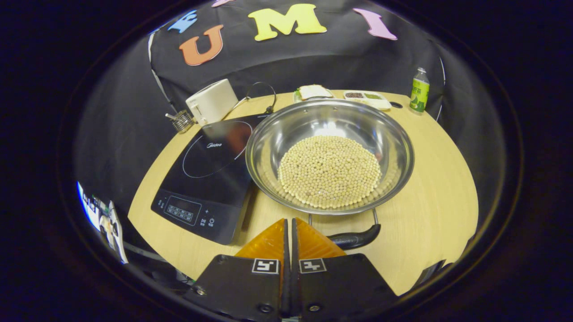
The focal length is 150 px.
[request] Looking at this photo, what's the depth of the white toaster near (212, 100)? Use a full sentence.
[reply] The white toaster near (212, 100) lies at roughly 42.6 cm from the camera.
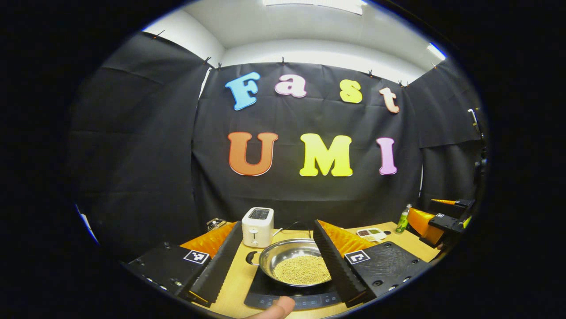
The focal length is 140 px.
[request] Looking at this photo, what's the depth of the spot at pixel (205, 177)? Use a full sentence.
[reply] The spot at pixel (205, 177) lies at roughly 79.1 cm from the camera.
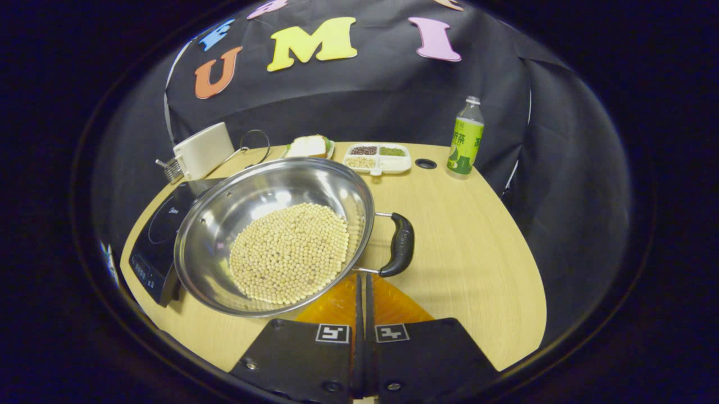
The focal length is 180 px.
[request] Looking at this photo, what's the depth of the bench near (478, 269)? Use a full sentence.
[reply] The bench near (478, 269) lies at roughly 18.7 cm from the camera.
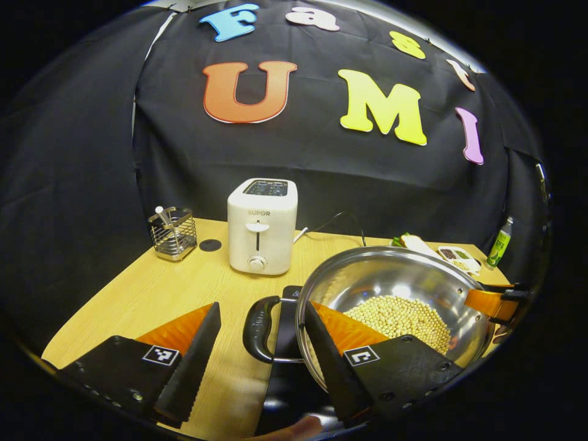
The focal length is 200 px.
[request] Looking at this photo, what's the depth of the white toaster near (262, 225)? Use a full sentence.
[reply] The white toaster near (262, 225) lies at roughly 29.2 cm from the camera.
